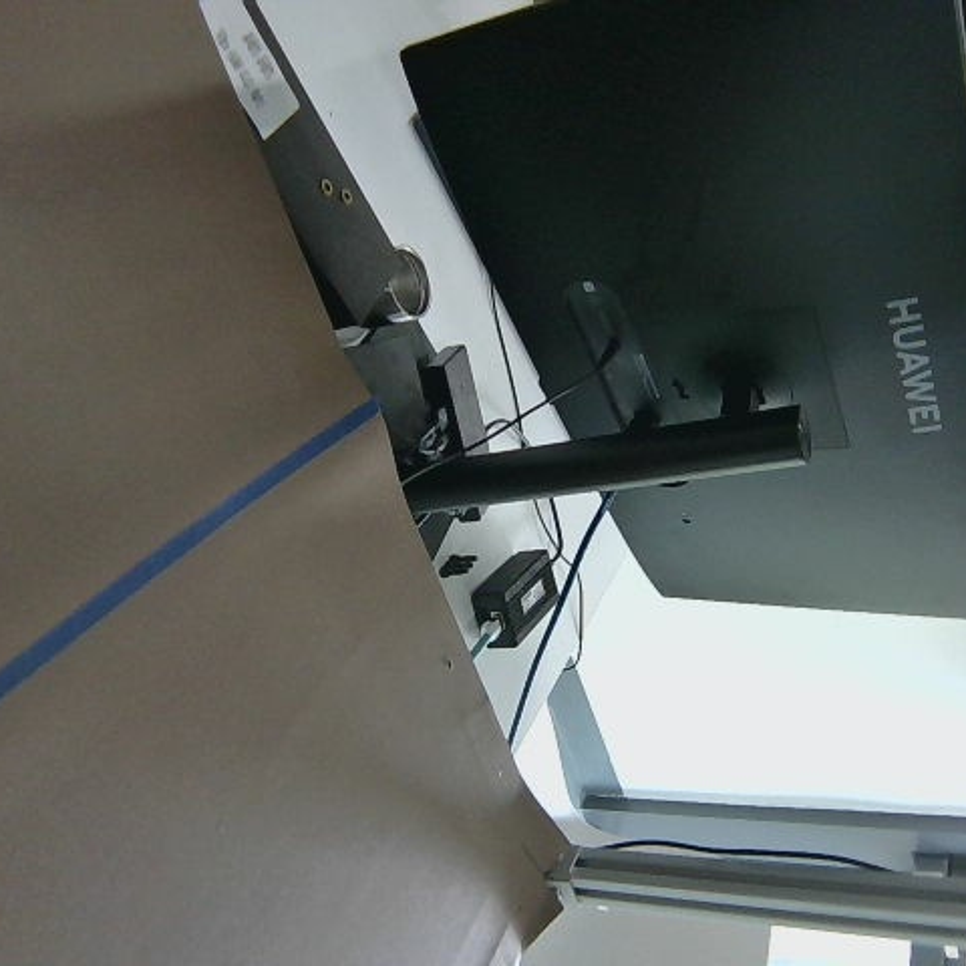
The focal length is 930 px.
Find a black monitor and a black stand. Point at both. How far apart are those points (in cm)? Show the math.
Black monitor: pixel (757, 182), depth ≈ 53.3 cm
Black stand: pixel (598, 465), depth ≈ 61.5 cm
Gap across the image ≈ 18.3 cm
Depth gap = 61.5 − 53.3 = 8.2 cm
Distance = √(gap across the image² + depth gap²) = √(18.3² + 8.2²) = 20.1 cm
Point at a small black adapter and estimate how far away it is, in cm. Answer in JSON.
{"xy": [518, 594], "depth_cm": 81.6}
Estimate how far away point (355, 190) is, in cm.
63.8
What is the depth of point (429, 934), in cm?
56.9
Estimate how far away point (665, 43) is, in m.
0.504
